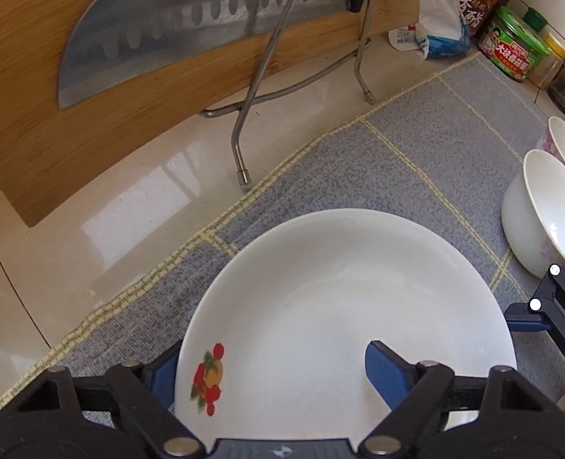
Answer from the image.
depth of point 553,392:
18.4 centimeters
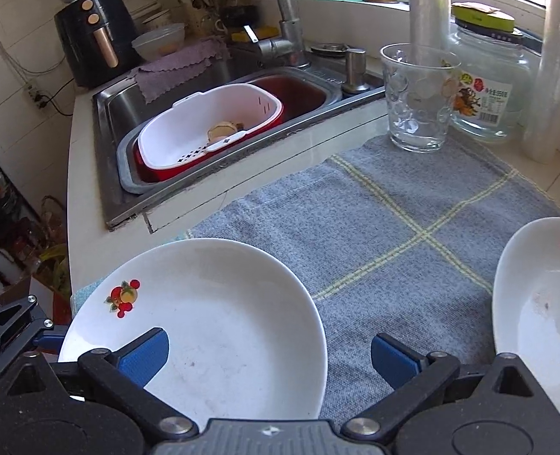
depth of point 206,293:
21.3 centimeters
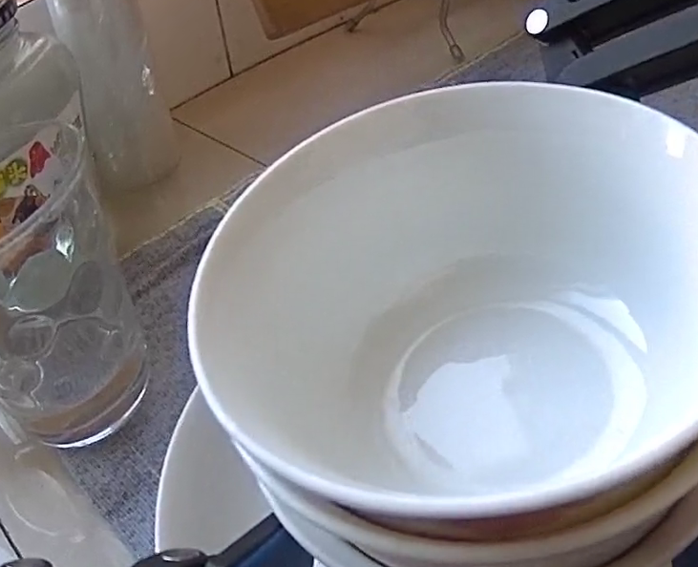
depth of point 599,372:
14.5 centimeters
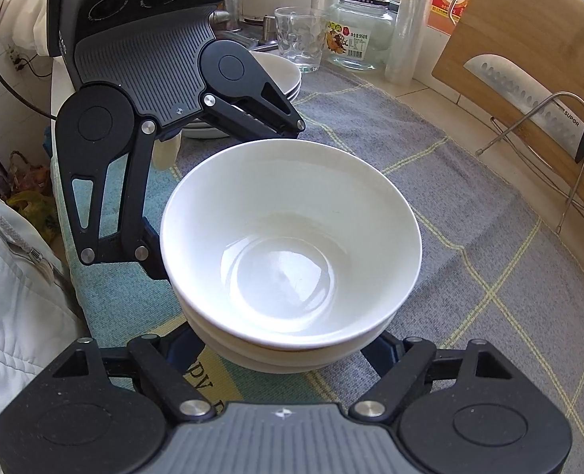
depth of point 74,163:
10.7 centimeters
